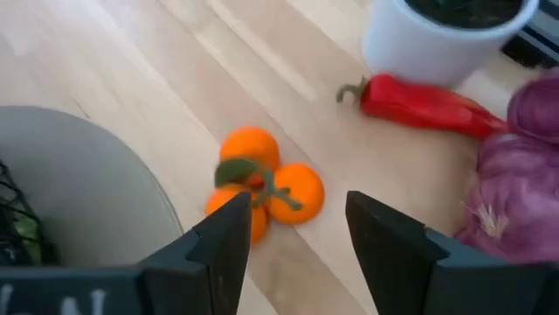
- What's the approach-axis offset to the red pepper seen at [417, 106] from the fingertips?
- 0.126 m.
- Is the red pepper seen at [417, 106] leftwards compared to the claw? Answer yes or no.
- No.
